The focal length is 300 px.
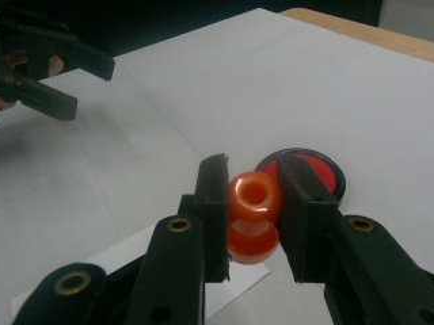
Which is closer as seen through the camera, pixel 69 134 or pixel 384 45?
pixel 69 134

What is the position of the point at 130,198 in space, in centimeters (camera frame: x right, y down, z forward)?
(-7.3, 3.0, 25.2)

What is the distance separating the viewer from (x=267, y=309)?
171mm

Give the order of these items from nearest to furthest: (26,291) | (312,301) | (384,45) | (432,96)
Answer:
(312,301), (26,291), (432,96), (384,45)

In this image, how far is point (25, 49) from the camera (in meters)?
0.271

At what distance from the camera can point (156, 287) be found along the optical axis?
0.051 m

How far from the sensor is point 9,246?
23.2cm

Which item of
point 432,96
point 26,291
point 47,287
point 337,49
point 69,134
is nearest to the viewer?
point 47,287

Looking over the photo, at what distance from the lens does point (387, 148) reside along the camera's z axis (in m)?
0.250

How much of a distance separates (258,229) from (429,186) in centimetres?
19.2

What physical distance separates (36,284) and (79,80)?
318 mm

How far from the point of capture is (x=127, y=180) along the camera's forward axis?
0.268 metres

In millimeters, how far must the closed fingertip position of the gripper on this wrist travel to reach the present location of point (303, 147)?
169

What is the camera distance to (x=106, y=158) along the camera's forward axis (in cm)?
29.8

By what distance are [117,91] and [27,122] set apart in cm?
11.4

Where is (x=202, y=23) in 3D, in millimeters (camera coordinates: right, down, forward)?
(-28, -281, 594)

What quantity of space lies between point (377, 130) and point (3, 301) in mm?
323

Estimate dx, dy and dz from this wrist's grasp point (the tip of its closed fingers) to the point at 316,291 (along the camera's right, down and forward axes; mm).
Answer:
(47, 71, 61)

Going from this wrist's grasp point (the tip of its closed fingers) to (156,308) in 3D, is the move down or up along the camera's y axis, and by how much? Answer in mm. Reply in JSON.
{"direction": "down", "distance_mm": 17}

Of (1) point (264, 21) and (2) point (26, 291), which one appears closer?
(2) point (26, 291)

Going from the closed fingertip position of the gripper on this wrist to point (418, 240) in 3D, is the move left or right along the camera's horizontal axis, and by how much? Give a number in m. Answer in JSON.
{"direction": "right", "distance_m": 0.119}

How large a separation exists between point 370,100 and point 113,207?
10.76 inches

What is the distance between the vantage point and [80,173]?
11.21 inches

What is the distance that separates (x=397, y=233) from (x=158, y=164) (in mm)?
201

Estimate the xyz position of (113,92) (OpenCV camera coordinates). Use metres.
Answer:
(-0.137, -0.093, 0.395)

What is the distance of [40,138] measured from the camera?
33.9 cm

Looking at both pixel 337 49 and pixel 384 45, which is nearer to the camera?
pixel 337 49
